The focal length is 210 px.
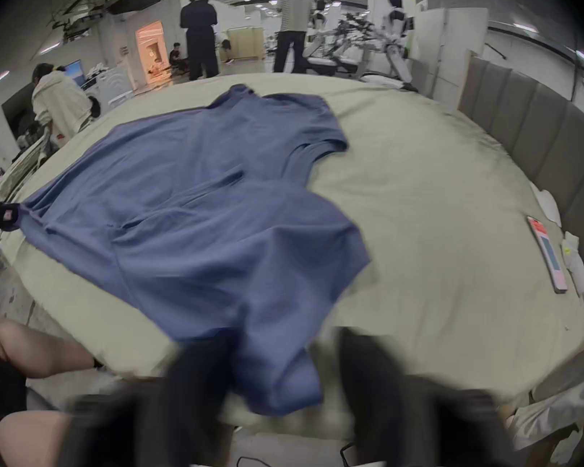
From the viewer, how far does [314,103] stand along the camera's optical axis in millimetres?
376

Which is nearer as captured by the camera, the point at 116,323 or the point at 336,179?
the point at 116,323

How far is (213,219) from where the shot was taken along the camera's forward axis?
0.599ft

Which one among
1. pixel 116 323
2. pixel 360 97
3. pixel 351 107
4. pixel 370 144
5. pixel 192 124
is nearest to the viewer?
pixel 116 323

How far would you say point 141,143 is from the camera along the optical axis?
31.0 centimetres

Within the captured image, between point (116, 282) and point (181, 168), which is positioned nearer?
point (116, 282)

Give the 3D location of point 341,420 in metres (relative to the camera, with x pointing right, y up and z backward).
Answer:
(0.032, -0.113, -0.088)

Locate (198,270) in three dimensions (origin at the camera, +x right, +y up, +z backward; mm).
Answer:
(-69, -27, -139)

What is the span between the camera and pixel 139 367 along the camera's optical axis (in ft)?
0.328

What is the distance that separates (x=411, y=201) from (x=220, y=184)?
0.220m

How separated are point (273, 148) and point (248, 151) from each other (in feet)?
0.113

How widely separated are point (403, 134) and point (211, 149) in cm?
36.1

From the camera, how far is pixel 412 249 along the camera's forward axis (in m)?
0.173

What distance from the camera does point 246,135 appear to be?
0.294 metres

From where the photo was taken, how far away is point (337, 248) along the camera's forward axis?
0.153m

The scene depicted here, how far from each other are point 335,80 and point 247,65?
228.74 inches

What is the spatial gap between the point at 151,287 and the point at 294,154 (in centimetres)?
22.0

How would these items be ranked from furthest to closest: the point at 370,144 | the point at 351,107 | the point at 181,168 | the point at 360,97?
the point at 360,97
the point at 351,107
the point at 370,144
the point at 181,168

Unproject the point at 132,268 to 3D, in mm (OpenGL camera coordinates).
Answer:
(-141, -29, -144)

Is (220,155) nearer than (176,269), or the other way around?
(176,269)

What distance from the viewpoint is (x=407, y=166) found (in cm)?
26.8

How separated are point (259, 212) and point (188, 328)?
0.114 metres

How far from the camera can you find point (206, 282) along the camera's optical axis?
136mm
